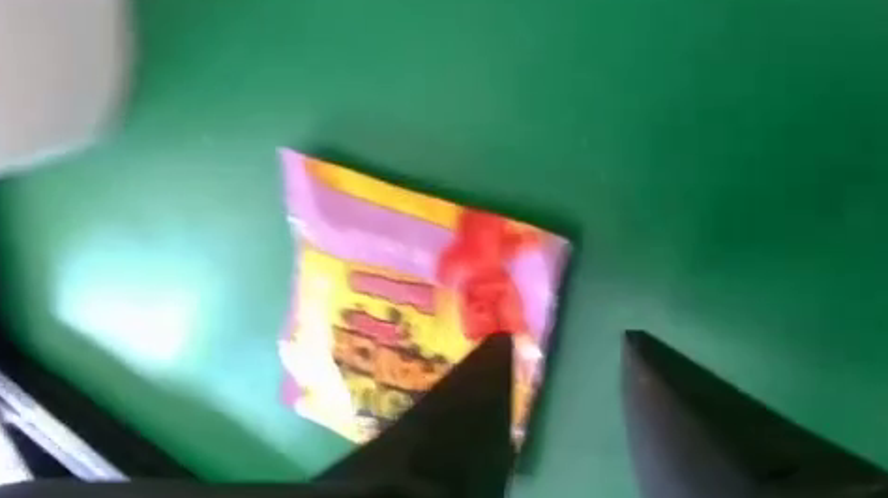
How far are the gripper fingertips from the yellow-and-pink packet at x=413, y=296?
Options: 2.2 in | 4.8 in

2.2 in

